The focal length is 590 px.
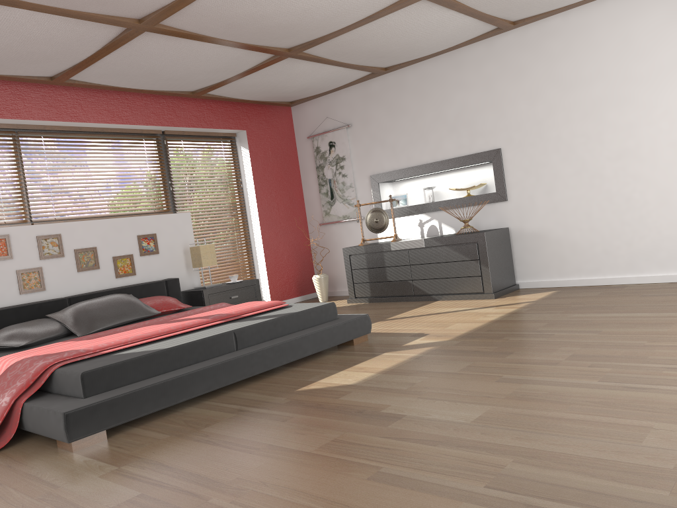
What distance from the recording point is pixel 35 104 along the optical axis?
504cm

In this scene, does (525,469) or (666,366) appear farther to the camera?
(666,366)

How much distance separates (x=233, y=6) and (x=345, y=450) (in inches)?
116

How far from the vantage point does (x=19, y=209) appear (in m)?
5.05

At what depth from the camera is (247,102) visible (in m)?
6.58

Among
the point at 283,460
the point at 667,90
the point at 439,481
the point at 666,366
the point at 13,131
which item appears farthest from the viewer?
the point at 13,131

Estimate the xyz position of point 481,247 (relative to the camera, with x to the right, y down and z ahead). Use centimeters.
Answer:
(129, -6, 530)

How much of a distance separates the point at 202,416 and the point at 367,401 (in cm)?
82

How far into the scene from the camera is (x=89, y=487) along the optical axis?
2154 mm

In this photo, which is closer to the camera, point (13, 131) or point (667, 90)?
point (667, 90)

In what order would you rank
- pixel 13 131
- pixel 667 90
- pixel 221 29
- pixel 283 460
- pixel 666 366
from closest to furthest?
pixel 283 460 → pixel 666 366 → pixel 221 29 → pixel 667 90 → pixel 13 131

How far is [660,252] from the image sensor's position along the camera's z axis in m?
4.86

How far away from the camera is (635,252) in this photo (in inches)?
196

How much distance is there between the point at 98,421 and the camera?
266 centimetres

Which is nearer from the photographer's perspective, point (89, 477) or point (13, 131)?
point (89, 477)

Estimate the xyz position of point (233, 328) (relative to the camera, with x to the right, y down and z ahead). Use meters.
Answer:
(-0.64, 0.45, 3.53)

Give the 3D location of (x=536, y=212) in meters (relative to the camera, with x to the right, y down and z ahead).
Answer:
(1.86, -0.39, 5.50)

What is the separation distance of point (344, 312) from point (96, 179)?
269 cm

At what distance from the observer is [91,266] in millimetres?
5190

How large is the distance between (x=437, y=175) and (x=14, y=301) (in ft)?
14.0

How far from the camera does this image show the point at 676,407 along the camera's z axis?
2125mm

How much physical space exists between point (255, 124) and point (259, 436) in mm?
5061

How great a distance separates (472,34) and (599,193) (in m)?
1.80
